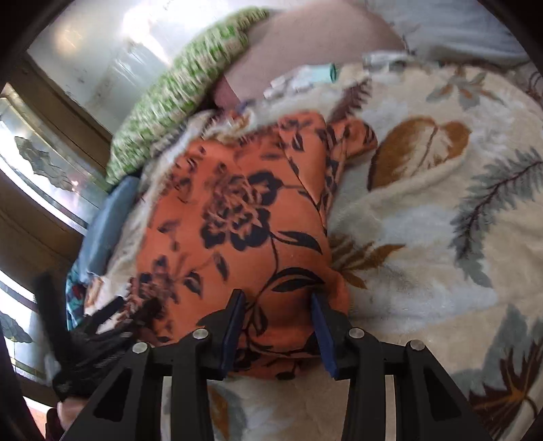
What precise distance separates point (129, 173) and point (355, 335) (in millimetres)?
749

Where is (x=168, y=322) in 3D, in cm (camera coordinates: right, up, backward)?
(-8.7, -6.9, -14.5)

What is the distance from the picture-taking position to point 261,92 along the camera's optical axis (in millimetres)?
435

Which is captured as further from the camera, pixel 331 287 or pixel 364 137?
pixel 364 137

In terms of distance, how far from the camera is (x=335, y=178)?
155mm

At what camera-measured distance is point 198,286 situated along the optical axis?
5.40 inches

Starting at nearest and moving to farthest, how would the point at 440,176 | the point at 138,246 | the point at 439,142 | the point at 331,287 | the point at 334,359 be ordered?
the point at 334,359 → the point at 331,287 → the point at 440,176 → the point at 439,142 → the point at 138,246

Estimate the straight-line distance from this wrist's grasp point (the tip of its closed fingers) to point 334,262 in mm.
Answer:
55

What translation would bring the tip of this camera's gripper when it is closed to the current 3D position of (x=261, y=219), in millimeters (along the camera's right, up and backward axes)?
(-10, 49, -6)

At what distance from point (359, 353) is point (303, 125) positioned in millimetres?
175

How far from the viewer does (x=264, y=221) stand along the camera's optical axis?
0.133 metres

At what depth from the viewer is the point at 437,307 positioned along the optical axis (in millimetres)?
99

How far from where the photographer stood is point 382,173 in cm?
17.9

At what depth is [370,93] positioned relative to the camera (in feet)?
0.802

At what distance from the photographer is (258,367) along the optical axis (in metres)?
0.116

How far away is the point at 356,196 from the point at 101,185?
131.7cm

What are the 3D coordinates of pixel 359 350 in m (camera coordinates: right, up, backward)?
(0.031, -0.041, -0.065)

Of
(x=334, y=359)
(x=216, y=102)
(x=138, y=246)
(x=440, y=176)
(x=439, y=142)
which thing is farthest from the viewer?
(x=216, y=102)

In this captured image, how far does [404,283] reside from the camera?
121 mm

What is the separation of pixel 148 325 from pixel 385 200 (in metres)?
0.238

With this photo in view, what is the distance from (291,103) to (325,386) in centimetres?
43.4

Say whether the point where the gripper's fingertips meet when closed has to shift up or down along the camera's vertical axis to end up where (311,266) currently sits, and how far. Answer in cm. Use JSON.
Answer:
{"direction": "up", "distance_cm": 2.1}

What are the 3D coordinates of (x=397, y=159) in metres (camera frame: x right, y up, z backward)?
(0.128, 0.083, -0.180)

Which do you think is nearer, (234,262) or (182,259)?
(234,262)

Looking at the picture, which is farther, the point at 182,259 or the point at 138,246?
the point at 138,246

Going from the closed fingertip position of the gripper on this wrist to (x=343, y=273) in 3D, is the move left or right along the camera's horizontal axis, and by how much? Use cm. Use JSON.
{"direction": "right", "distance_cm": 5.0}

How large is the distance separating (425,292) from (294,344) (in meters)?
0.093
